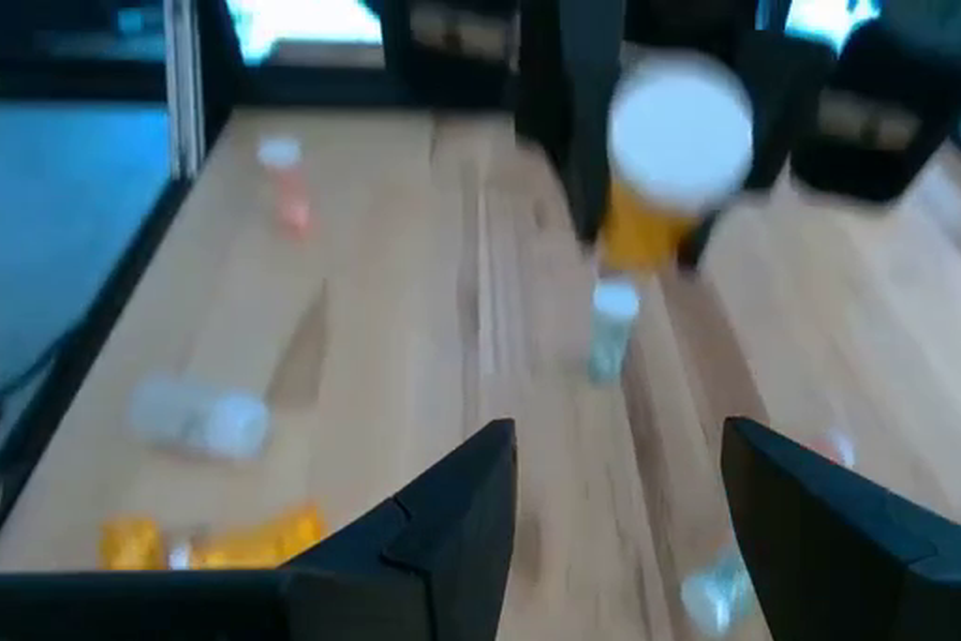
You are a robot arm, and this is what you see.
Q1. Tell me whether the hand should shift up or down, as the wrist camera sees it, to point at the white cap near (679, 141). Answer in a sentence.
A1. Judging by the wrist camera, the tool tip reaches alignment with the white cap near (679, 141) by moving up.

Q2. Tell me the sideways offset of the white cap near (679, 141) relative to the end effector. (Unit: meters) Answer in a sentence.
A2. Relative to the jaws, the side-to-side position of the white cap near (679, 141) is 0.009m to the right.

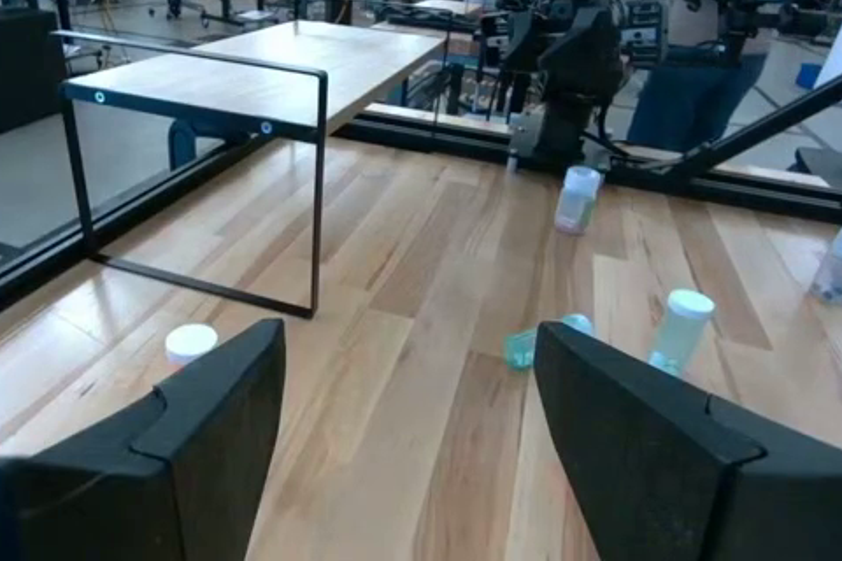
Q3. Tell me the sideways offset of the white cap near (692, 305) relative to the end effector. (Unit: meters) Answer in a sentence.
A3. Relative to the jaws, the side-to-side position of the white cap near (692, 305) is 0.190m to the right.

